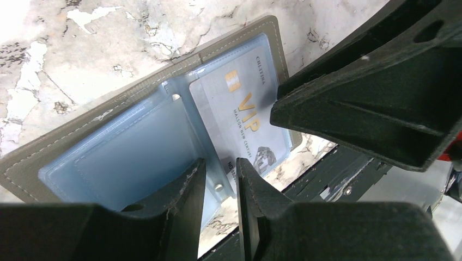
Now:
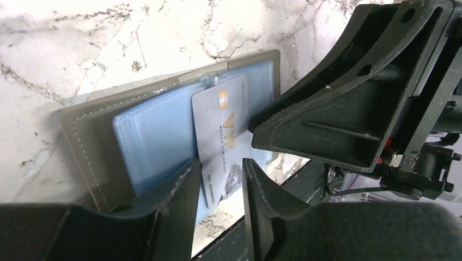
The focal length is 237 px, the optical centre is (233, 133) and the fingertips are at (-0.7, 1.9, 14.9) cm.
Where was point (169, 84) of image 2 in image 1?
[114, 105]
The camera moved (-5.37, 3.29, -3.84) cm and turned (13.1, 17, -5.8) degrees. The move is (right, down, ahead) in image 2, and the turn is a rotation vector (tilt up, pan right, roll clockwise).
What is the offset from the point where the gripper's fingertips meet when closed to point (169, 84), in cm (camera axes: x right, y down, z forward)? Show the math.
Match in image 1: (114, 105)
Lens distortion: small
Without the rotation = (114, 105) rotated by (-13.1, -17, 5.8) degrees = (10, 141)
Disparity in x = 10 - 169 = -159 px
Pixels from centre = 10 - 233 = -223 px
Depth = (focal length × move right - pixels from centre × move ahead) / disparity = (237 × (-5.37) - (-223) × (-3.84)) / (-159) = (-1272.69 - 856.32) / (-159) = -2129.01 / (-159) = 13.4 cm
Right of the camera = (x - centre x) × depth / focal length = (169 - 233) × 13.4 / 237 = -3.6 cm
Down from the camera = (y - centre y) × depth / focal length = (84 - 133) × 13.4 / 237 = -2.8 cm
From the fingertips = (right, down, depth) - fingertips = (-3.6, -2.8, 13.4) - (-0.7, 1.9, 14.9) = (-2.9, -4.7, -1.5) cm
If I closed now, would that point be between the fingertips? no
